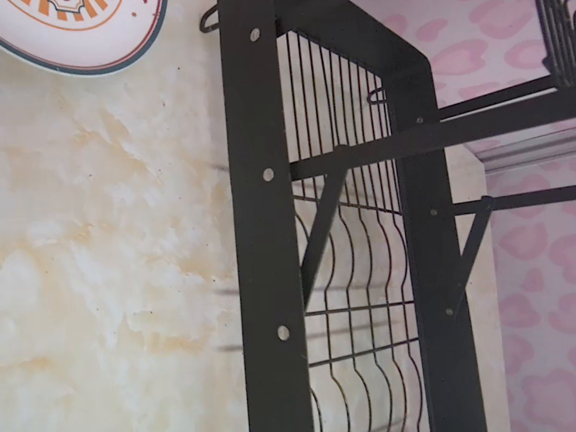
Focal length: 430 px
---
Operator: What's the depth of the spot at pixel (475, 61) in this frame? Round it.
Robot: 68cm
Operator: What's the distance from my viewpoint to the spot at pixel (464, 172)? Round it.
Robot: 81cm
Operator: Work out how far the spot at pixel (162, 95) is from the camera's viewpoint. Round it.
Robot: 31cm
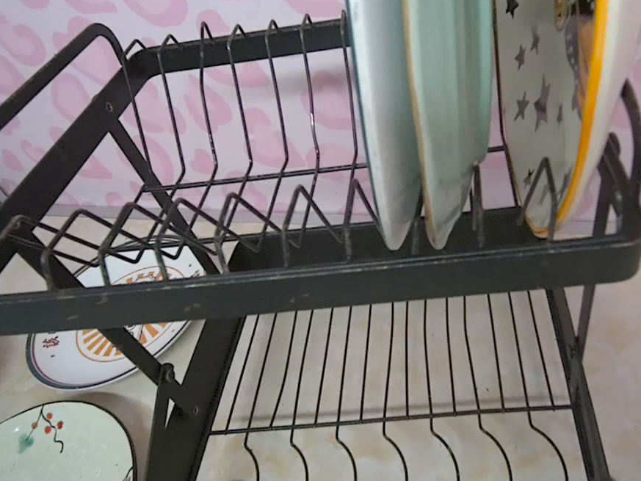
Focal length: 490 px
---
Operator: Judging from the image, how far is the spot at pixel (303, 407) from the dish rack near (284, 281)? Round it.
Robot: 27cm
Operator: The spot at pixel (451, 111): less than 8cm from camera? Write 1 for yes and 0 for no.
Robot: 0
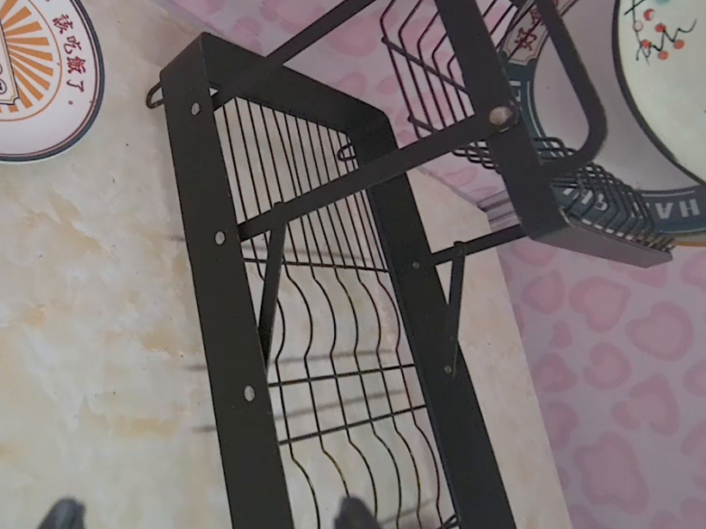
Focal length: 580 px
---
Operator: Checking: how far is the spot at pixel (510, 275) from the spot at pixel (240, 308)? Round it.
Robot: 73cm
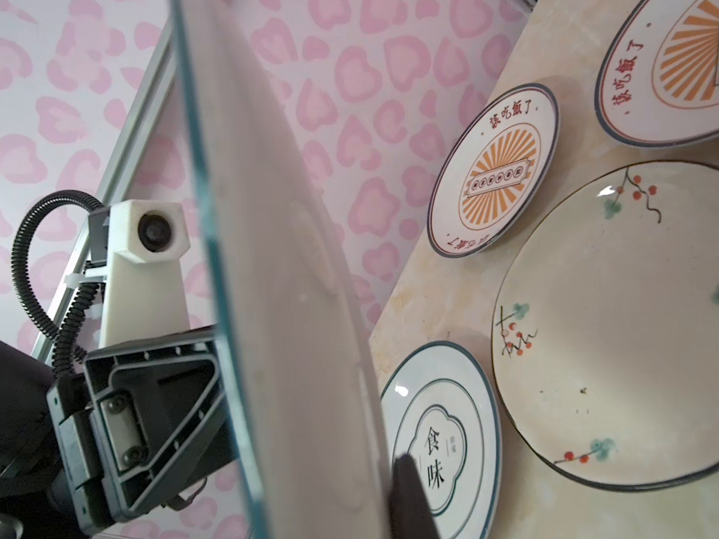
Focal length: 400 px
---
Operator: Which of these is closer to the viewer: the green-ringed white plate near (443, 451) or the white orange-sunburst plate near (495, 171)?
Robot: The green-ringed white plate
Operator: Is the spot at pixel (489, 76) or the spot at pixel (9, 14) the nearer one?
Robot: The spot at pixel (9, 14)
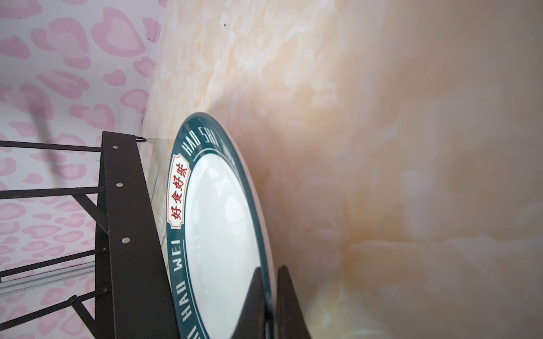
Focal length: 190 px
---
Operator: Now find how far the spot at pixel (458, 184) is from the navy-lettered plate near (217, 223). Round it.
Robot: 15cm
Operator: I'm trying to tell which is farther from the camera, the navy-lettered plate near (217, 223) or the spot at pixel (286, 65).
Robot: The navy-lettered plate near (217, 223)
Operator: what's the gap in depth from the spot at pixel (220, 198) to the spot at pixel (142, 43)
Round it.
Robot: 20cm
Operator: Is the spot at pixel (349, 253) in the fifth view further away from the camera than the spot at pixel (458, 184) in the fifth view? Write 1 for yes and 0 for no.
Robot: 1
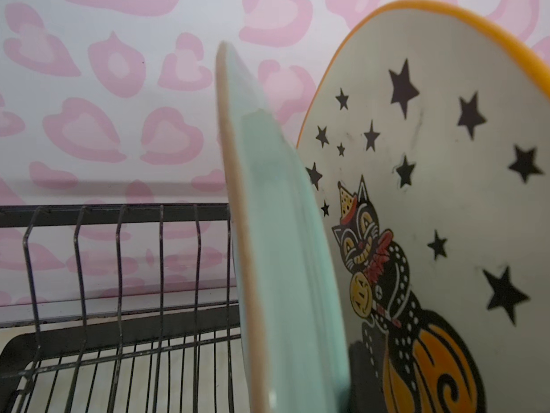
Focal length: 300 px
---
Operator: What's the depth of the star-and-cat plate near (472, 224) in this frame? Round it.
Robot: 9cm
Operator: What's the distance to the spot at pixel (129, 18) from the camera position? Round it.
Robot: 24cm
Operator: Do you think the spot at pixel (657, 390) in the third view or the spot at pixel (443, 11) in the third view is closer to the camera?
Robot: The spot at pixel (443, 11) in the third view
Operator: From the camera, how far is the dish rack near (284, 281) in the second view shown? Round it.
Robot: 17cm
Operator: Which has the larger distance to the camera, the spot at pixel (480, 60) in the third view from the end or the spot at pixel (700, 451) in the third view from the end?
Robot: The spot at pixel (480, 60) in the third view from the end
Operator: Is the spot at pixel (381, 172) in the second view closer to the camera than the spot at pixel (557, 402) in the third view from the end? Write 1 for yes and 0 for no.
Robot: 1
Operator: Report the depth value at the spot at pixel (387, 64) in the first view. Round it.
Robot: 53cm
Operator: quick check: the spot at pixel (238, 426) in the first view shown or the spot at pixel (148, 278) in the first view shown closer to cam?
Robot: The spot at pixel (148, 278) in the first view shown
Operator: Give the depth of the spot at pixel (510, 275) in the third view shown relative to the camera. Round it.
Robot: 102cm
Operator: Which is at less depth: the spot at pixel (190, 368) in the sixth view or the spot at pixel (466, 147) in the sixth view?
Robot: The spot at pixel (466, 147) in the sixth view
